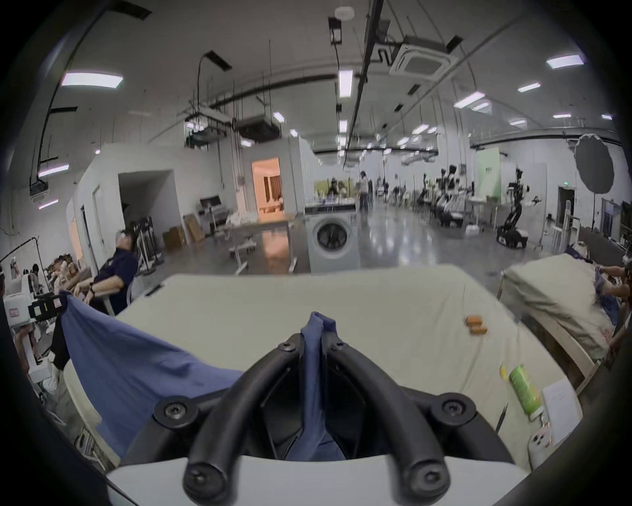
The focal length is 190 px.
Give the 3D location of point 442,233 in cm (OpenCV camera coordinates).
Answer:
(281.1, -45.2, 355.7)

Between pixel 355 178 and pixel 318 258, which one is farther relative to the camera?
pixel 355 178

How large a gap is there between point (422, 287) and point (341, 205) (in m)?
1.441

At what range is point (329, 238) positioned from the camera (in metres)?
2.252

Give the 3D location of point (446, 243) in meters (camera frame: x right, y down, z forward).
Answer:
(2.404, -0.173, 2.907)

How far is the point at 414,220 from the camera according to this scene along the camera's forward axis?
4.949 meters

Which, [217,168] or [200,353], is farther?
[217,168]

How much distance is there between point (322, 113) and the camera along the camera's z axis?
23.076 ft

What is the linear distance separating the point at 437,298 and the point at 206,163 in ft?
24.453

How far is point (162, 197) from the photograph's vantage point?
4.433m

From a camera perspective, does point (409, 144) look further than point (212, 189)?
Yes

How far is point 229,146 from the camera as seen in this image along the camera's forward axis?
569.9 centimetres

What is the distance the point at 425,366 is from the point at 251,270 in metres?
2.574

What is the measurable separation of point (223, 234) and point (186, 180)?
221.7cm

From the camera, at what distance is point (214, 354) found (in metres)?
0.519

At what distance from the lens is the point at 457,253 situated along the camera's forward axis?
2488 millimetres

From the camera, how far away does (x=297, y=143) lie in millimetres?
6181

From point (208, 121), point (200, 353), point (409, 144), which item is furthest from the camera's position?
point (409, 144)

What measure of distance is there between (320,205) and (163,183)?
5.543m

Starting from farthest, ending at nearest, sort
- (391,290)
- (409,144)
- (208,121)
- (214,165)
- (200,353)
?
(409,144), (214,165), (208,121), (391,290), (200,353)

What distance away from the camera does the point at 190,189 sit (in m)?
4.953

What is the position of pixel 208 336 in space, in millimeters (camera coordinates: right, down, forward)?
(-415, 322, 601)

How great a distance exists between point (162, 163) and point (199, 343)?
18.970 ft
